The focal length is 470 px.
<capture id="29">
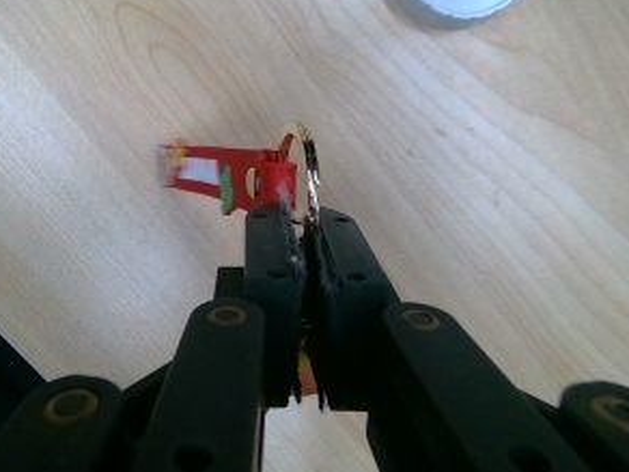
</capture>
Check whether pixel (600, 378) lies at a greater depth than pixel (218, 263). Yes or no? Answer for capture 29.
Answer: yes
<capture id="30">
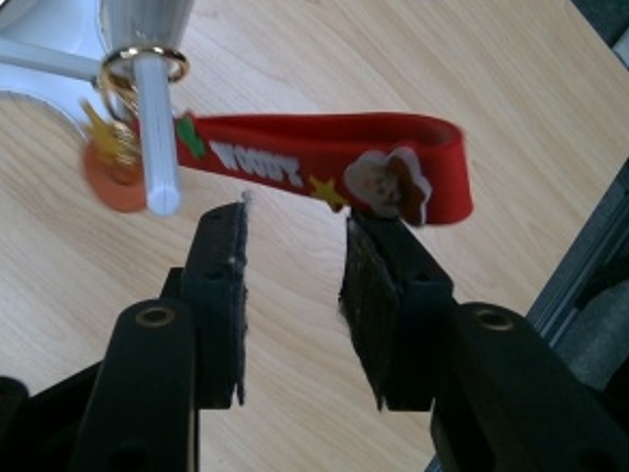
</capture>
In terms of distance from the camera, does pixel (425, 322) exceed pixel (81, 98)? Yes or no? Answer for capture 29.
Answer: no
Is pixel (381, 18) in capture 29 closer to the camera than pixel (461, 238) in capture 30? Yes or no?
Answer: yes
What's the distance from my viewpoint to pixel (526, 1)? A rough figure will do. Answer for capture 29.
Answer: about 0.21 meters
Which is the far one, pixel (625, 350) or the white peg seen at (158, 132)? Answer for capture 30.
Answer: pixel (625, 350)
